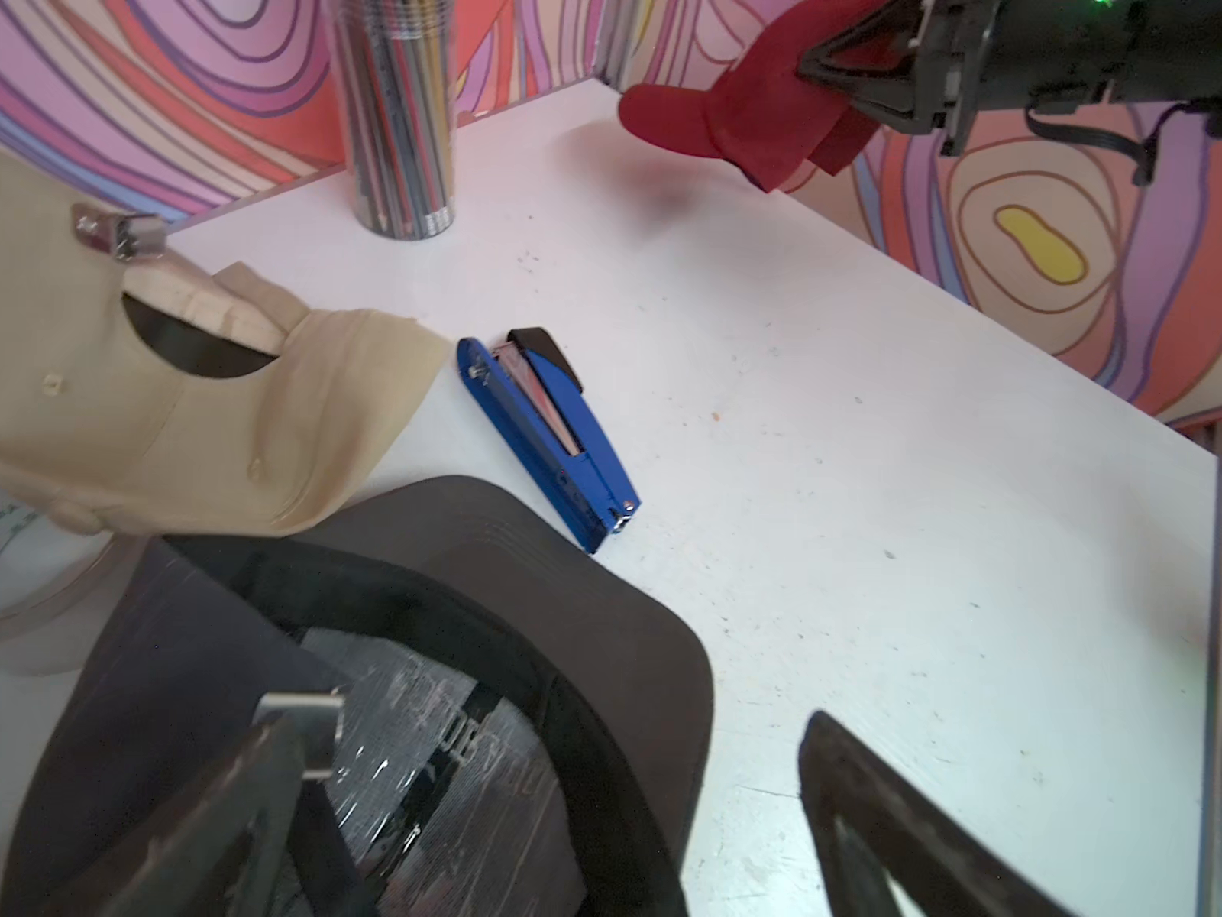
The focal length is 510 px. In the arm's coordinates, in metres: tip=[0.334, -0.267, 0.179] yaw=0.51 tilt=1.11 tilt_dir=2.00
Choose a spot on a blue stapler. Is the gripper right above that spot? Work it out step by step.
Blue stapler: pixel (551, 435)
Going straight down, the gripper lands at: (486, 805)
Gap right in the image: about 0.027 m
Gap up in the image: about 0.176 m
Image right, in the arm's axes = (cos(yaw), sin(yaw)) = (cos(0.51), sin(0.51)) = (0.873, 0.488)
Image up, in the arm's axes = (-sin(yaw), cos(yaw)) = (-0.488, 0.873)
Move = gap right * image right + gap up * image up = 0.027 * (0.873, 0.488) + 0.176 * (-0.488, 0.873) = (-0.062, 0.167) m
New position = tip + move = (0.334, -0.267) + (-0.062, 0.167) = (0.272, -0.100) m
Length of the move = sqrt((-0.062)^2 + 0.167^2) = 0.178 m
Lined up (within 0.02 m)? 0.178 >= 0.02, so no
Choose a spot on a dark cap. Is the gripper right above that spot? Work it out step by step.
Dark cap: pixel (503, 555)
Going straight down, the gripper lands at: (486, 805)
Gap right in the image: about 0.003 m
Gap up in the image: about 0.103 m
Image right, in the arm's axes = (cos(yaw), sin(yaw)) = (cos(0.51), sin(0.51)) = (0.873, 0.488)
Image up, in the arm's axes = (-sin(yaw), cos(yaw)) = (-0.488, 0.873)
Move = gap right * image right + gap up * image up = 0.003 * (0.873, 0.488) + 0.103 * (-0.488, 0.873) = (-0.048, 0.091) m
New position = tip + move = (0.334, -0.267) + (-0.048, 0.091) = (0.286, -0.176) m
Length of the move = sqrt((-0.048)^2 + 0.091^2) = 0.103 m
Lined up (within 0.02 m)? 0.103 >= 0.02, so no
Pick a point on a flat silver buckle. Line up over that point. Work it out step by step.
Flat silver buckle: pixel (323, 730)
Going straight down, the gripper lands at: (486, 805)
Gap right in the image: about -0.049 m
Gap up in the image: about 0.009 m
Image right, in the arm's axes = (cos(yaw), sin(yaw)) = (cos(0.51), sin(0.51)) = (0.873, 0.488)
Image up, in the arm's axes = (-sin(yaw), cos(yaw)) = (-0.488, 0.873)
Move = gap right * image right + gap up * image up = -0.049 * (0.873, 0.488) + 0.009 * (-0.488, 0.873) = (-0.047, -0.016) m
New position = tip + move = (0.334, -0.267) + (-0.047, -0.016) = (0.287, -0.283) m
Length of the move = sqrt((-0.047)^2 + (-0.016)^2) = 0.050 m
Lined up already (within 0.02 m)? 0.050 >= 0.02, so no
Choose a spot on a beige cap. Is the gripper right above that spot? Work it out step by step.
Beige cap: pixel (45, 358)
Going straight down, the gripper lands at: (486, 805)
Gap right in the image: about -0.194 m
Gap up in the image: about 0.138 m
Image right, in the arm's axes = (cos(yaw), sin(yaw)) = (cos(0.51), sin(0.51)) = (0.873, 0.488)
Image up, in the arm's axes = (-sin(yaw), cos(yaw)) = (-0.488, 0.873)
Move = gap right * image right + gap up * image up = -0.194 * (0.873, 0.488) + 0.138 * (-0.488, 0.873) = (-0.237, 0.026) m
New position = tip + move = (0.334, -0.267) + (-0.237, 0.026) = (0.097, -0.241) m
Length of the move = sqrt((-0.237)^2 + 0.026^2) = 0.238 m
Lined up (within 0.02 m)? 0.238 >= 0.02, so no
